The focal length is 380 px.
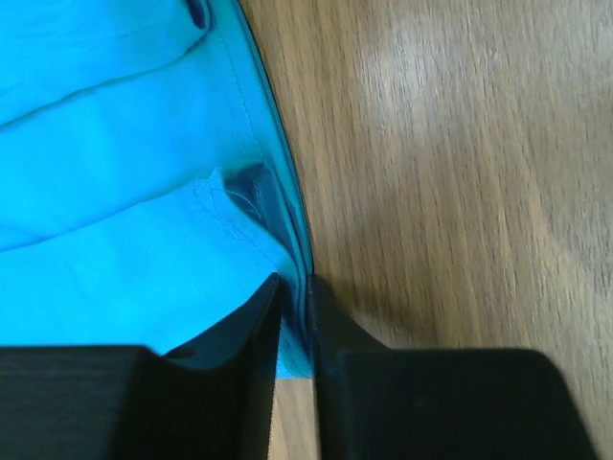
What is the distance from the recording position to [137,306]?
0.589 ft

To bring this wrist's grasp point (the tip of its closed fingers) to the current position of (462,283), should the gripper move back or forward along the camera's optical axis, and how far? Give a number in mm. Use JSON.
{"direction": "back", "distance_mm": 22}

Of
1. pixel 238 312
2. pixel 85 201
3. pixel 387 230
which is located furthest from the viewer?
pixel 85 201

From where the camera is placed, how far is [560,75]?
10.5 centimetres

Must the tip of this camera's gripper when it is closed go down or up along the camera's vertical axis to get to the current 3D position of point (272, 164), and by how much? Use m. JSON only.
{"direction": "up", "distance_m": 0.046}

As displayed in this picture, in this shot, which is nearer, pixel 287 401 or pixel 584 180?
pixel 584 180

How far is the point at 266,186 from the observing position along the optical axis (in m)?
0.14

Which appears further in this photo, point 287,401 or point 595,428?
point 287,401

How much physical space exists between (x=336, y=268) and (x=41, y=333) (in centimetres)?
17.8

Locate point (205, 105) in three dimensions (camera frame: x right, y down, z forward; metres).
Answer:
(-0.042, -0.052, 0.150)

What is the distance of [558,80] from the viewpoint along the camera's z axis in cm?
10.5

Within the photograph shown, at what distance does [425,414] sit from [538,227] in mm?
105

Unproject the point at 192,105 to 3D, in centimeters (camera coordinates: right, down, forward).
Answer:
(-4.7, -5.2, 15.2)

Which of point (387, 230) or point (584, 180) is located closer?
point (584, 180)

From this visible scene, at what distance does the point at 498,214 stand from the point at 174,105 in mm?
130

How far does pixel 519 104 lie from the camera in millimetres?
111

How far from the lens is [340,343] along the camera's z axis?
0.262 feet

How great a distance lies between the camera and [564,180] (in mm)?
109

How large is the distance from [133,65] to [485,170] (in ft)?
0.47

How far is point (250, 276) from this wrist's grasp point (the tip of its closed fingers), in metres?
0.02

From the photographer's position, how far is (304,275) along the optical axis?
0.478 feet

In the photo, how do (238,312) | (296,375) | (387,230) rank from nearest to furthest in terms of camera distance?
(238,312), (387,230), (296,375)

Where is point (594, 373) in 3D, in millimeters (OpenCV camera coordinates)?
(88, 43, 114)

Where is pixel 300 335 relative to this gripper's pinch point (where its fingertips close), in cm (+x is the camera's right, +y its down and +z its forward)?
(0.3, 2.2, 0.0)

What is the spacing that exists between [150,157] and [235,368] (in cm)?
12.7

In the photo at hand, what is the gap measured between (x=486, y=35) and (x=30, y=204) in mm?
217

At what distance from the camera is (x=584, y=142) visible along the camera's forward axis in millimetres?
105
